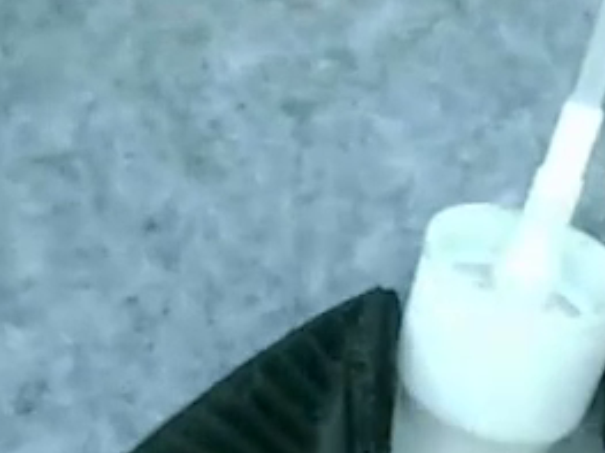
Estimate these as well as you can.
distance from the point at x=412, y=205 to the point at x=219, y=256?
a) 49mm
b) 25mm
b)
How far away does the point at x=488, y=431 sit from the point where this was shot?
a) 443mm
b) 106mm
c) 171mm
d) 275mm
b)
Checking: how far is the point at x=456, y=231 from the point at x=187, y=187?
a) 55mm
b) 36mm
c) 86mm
b)
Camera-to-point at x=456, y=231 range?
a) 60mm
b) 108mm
b)
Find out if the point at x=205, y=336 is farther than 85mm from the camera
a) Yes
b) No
a)
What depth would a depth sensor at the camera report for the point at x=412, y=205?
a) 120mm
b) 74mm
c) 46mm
a)
